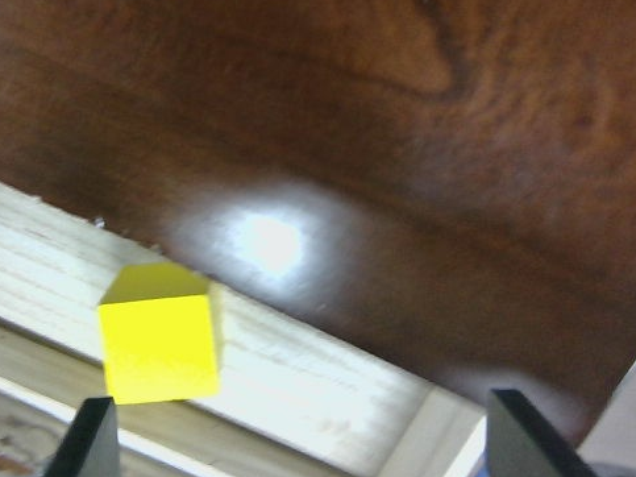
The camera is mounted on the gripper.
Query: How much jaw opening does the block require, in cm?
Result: 5.1cm.
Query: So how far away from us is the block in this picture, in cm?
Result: 27.3cm.
